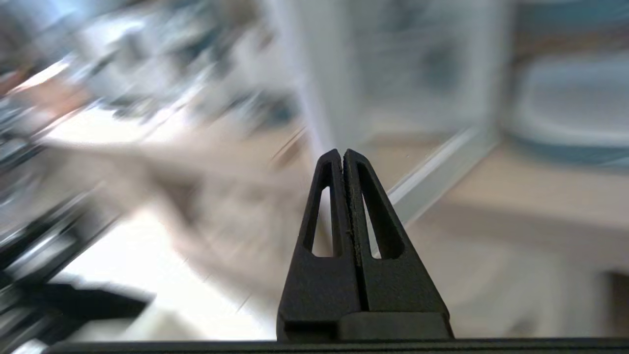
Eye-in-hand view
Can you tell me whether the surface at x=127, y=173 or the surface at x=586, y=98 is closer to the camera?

the surface at x=586, y=98

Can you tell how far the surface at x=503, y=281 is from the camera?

about 747 mm

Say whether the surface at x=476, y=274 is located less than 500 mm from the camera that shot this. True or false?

false

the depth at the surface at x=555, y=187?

about 517 mm

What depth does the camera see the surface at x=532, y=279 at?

about 709 mm

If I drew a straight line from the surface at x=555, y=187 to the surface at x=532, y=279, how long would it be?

about 300 mm

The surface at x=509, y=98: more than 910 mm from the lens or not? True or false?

false

